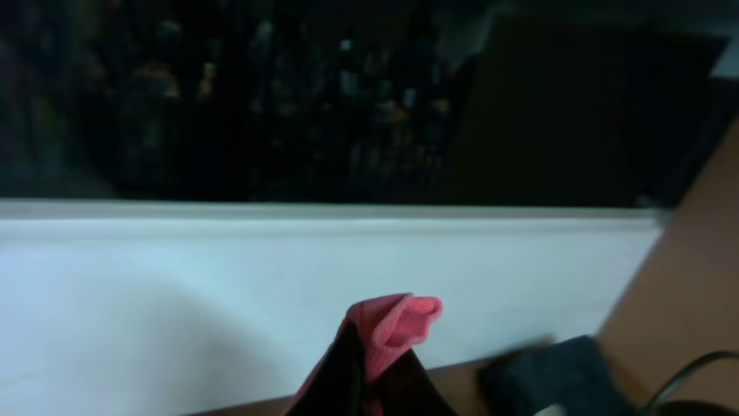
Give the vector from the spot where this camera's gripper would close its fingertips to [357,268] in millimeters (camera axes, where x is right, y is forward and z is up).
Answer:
(-23, 500, -61)

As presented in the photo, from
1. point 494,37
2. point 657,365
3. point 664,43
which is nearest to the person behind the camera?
point 494,37

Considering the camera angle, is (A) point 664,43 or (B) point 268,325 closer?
(B) point 268,325

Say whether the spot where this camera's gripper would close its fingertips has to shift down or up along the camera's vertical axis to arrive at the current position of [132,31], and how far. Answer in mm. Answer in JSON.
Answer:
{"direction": "up", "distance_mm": 223}

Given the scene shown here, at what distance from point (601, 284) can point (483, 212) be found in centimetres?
45.7

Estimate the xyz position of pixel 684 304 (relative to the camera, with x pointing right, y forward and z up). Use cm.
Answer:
(70.3, 83.6, -21.6)

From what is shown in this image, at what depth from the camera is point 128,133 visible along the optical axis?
44.1 cm

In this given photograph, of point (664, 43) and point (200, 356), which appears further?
point (664, 43)

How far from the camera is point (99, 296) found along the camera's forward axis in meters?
0.470

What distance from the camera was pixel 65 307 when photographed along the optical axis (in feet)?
1.513

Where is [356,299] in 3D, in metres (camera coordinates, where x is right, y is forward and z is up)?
(-0.027, 0.629, -0.153)

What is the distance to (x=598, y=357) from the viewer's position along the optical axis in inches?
30.74

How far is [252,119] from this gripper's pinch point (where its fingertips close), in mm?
438

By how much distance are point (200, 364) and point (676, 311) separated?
3.288 feet

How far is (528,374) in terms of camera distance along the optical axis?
71.7 centimetres

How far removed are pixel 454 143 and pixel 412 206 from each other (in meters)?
0.121

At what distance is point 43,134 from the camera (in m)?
0.412

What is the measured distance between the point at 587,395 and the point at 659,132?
0.548 metres

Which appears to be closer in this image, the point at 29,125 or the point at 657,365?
the point at 29,125

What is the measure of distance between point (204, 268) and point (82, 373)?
9.12 inches

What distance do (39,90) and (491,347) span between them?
2.944ft

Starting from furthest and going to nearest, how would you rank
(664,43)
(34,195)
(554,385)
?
(554,385), (664,43), (34,195)

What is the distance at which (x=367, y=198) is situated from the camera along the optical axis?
594 millimetres

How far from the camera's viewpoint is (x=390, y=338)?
0.081 m

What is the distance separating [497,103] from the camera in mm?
594

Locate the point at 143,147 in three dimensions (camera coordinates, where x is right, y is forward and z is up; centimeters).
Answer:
(-27.8, 45.2, 7.4)

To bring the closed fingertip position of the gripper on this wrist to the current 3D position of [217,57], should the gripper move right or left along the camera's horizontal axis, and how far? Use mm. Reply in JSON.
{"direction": "left", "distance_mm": 179}
